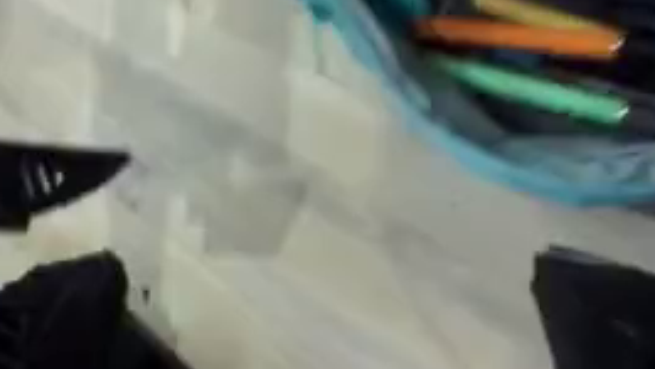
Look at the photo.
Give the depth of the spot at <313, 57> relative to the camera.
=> Depth: 20.1 inches.
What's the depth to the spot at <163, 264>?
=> 22.8 inches or so.
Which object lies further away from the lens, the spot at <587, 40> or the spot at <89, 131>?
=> That would be the spot at <89, 131>.
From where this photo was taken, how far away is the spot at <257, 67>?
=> 21.3 inches, roughly.
